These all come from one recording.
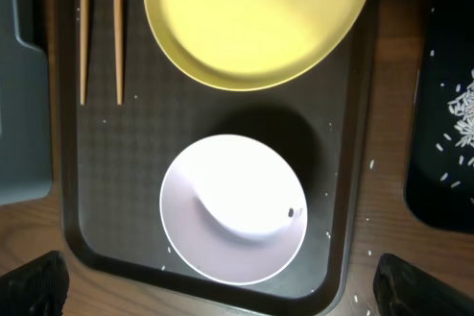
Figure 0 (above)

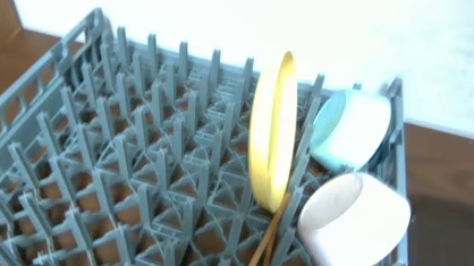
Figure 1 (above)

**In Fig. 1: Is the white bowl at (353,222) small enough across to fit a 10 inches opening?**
yes

